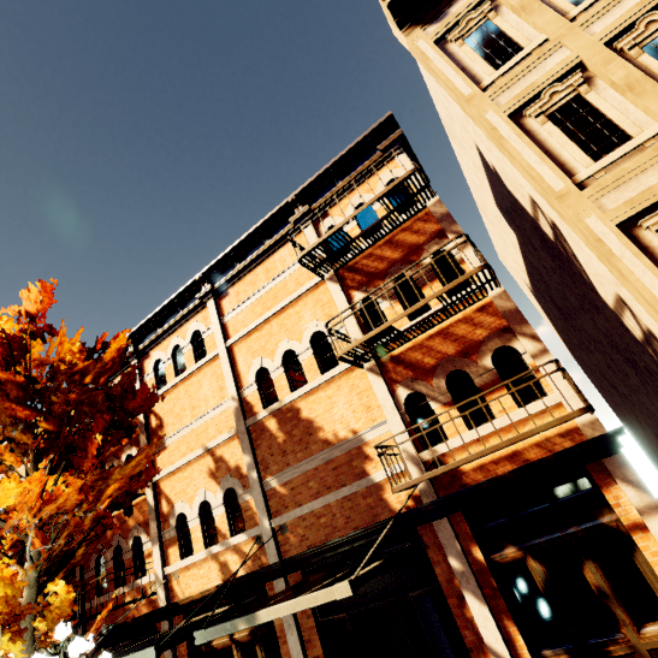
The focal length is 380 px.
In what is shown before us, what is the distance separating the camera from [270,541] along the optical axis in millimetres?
8932

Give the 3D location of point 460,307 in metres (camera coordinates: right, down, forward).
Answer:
(2.71, -0.45, 8.14)

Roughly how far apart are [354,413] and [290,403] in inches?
71.6

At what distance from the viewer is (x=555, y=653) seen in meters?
6.27

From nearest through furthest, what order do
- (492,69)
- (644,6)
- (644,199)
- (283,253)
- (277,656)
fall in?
(644,199) → (644,6) → (492,69) → (277,656) → (283,253)

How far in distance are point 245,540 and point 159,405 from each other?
5296 millimetres

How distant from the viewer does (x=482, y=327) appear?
7809 mm

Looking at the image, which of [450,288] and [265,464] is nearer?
[450,288]

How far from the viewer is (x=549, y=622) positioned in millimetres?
6478

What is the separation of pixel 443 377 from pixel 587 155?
4.62 meters

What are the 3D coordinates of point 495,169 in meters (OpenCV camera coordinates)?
(4.05, -3.93, 9.57)

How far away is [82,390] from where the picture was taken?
26.7ft

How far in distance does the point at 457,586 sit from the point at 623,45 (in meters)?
9.81

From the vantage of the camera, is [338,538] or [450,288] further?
[338,538]

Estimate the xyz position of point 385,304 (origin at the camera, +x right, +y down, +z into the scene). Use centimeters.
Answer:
(129, -56, 902)

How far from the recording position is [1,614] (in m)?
6.18

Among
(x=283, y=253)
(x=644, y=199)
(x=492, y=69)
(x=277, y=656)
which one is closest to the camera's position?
(x=644, y=199)

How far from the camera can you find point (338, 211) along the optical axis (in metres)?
10.5

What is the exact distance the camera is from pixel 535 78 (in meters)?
7.38

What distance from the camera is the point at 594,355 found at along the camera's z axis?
1291 cm

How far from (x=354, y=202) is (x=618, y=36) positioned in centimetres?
579

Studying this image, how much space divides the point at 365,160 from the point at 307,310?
14.3 ft
